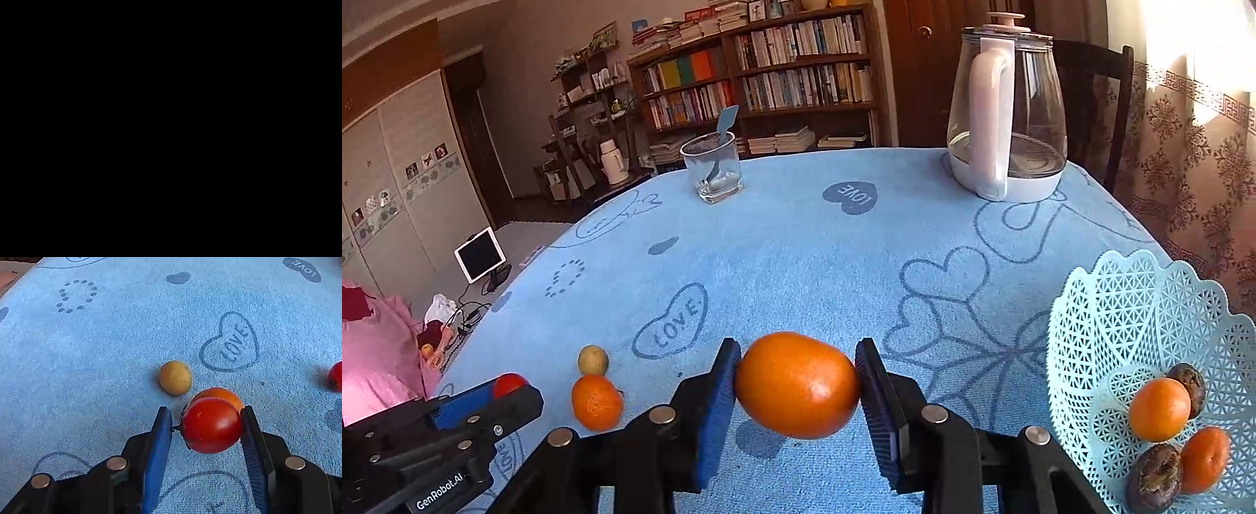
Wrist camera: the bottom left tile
Determine the physical width of the small yellowish fruit at x=174, y=378.
1: 27 millimetres
2: 7 millimetres
3: 13 millimetres
4: 3 millimetres
1: 27 millimetres
The red tomato at x=211, y=425 and the small yellowish fruit at x=174, y=378: which one is nearer to the camera?
1: the red tomato
2: the small yellowish fruit
1: the red tomato
What's the spatial distance between the small yellowish fruit at x=174, y=378 and the red tomato at x=211, y=425?
1: 93 millimetres
2: 53 millimetres
3: 30 millimetres
1: 93 millimetres
